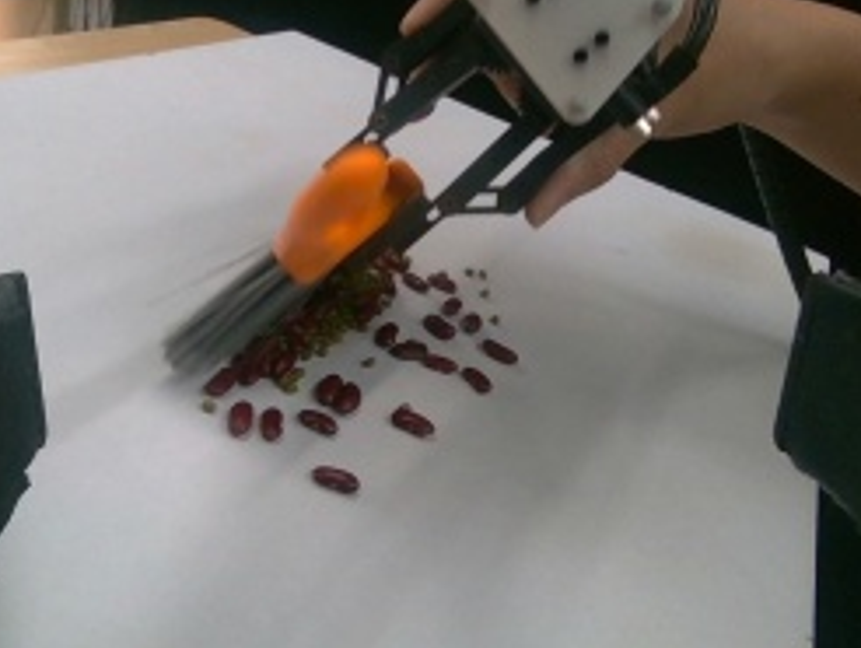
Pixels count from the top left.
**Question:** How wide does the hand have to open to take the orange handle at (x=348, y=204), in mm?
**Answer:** about 27 millimetres

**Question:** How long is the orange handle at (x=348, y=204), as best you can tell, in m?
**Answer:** about 0.054 metres

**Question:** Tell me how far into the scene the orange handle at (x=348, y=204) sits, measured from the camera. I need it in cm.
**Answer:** about 26.9 centimetres

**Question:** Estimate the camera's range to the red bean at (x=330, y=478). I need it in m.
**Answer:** about 0.259 metres

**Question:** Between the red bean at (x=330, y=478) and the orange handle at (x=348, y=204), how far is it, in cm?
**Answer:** about 9.5 centimetres

